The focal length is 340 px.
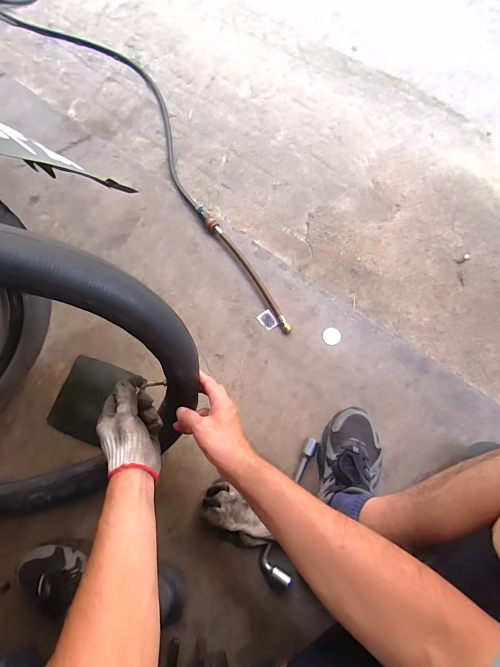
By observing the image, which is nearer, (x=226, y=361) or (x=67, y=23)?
(x=226, y=361)

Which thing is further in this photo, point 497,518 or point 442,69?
point 442,69

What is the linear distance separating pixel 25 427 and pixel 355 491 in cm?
65.2

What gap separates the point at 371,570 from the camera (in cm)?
30.4

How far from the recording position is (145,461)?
0.417m

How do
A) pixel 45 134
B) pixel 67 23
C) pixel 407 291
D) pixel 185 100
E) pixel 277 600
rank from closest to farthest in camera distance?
pixel 277 600
pixel 407 291
pixel 45 134
pixel 185 100
pixel 67 23

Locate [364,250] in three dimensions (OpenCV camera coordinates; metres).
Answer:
(0.290, -0.209, 0.849)

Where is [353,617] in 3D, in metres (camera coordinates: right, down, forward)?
(0.094, 0.258, 0.305)

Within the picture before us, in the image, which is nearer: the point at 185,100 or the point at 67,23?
the point at 185,100

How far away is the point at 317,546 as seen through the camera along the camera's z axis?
1.095 feet

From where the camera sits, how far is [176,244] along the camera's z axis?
809 millimetres

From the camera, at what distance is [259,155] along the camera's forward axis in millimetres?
971

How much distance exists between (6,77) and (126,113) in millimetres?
419

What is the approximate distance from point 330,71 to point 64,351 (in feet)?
4.452

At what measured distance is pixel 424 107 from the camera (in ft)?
4.136

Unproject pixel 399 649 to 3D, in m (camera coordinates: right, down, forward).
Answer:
(0.125, 0.263, 0.279)

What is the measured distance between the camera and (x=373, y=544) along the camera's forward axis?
318mm

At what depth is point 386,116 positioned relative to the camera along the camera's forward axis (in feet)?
3.849

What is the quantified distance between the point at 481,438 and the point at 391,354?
231mm

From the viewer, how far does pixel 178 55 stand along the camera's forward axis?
1.173m

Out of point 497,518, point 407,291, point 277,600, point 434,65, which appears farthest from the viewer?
point 434,65

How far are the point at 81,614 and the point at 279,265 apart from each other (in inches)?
26.65

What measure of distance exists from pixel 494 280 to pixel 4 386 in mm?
1161
